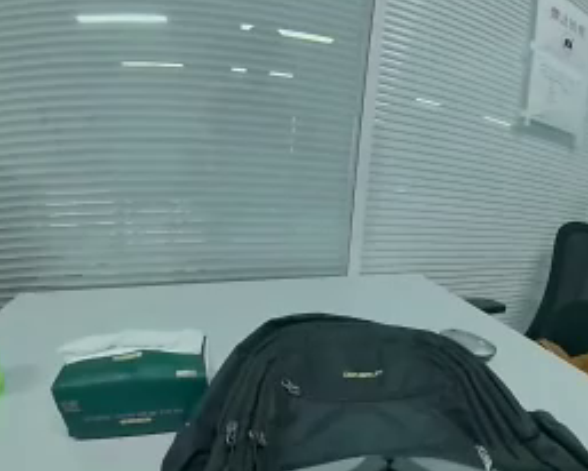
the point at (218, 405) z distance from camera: 28.4 cm
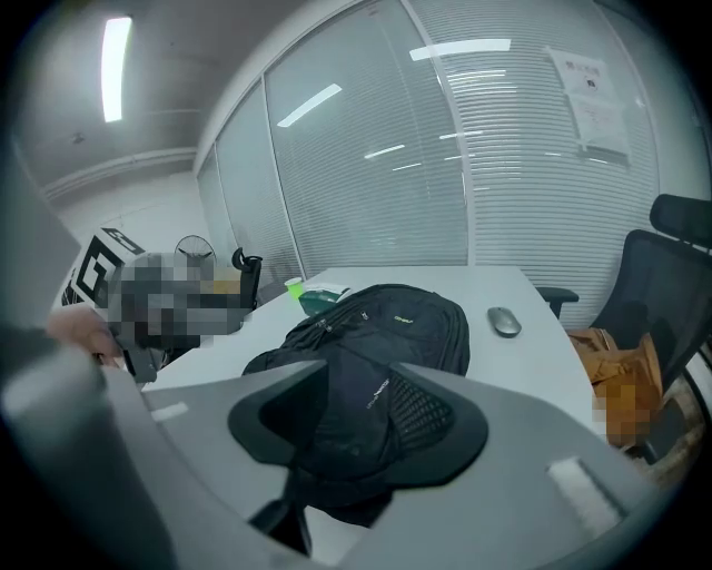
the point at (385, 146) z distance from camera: 62.8 cm
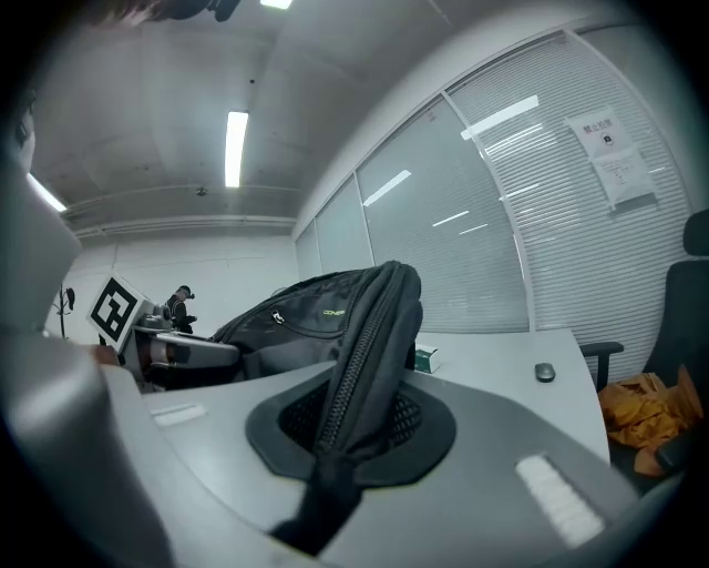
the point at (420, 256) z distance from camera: 113.2 cm
